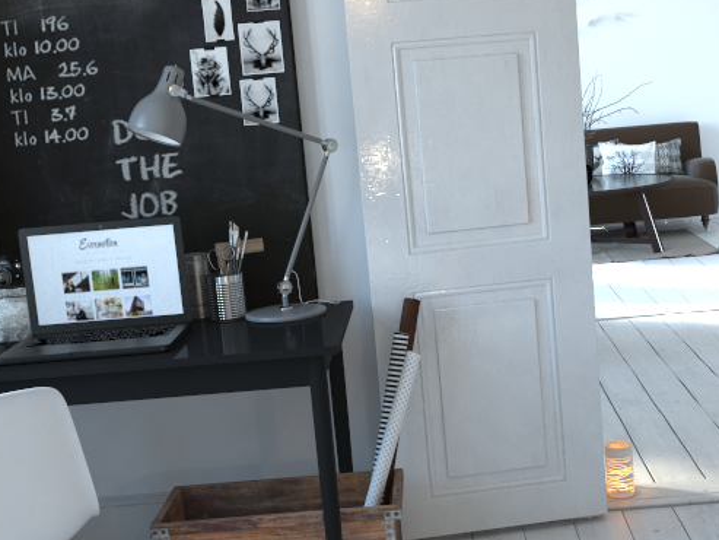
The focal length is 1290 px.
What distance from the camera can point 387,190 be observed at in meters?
3.72

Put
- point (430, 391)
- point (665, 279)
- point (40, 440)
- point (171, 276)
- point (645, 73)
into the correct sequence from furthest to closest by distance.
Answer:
point (645, 73) > point (665, 279) > point (430, 391) > point (171, 276) > point (40, 440)

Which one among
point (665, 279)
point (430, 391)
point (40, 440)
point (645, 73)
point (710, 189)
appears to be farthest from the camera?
point (645, 73)

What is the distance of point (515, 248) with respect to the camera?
378 centimetres

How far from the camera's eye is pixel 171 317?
3.58m

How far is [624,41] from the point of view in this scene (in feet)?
34.9

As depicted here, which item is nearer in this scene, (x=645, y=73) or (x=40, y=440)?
(x=40, y=440)

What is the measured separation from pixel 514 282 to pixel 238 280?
81 centimetres

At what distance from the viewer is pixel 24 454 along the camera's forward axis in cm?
276

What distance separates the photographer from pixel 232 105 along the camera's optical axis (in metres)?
3.82

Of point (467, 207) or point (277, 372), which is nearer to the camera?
point (277, 372)

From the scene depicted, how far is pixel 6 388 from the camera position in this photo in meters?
3.29

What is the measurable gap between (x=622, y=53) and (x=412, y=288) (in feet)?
24.3

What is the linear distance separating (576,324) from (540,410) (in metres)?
0.28

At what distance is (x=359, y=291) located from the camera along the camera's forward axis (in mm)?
3937

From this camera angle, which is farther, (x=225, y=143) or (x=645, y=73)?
(x=645, y=73)

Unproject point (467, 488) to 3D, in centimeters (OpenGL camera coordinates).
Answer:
(33, -66, -387)

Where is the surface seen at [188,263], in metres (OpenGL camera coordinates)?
(-0.48, 0.02, -3.72)

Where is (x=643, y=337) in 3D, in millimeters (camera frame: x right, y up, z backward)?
(1431, -341, -6436)

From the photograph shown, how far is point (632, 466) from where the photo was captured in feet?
13.4

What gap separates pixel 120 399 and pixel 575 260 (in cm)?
139

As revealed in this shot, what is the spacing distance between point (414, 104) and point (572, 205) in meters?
0.55

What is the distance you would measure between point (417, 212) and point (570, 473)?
93 centimetres
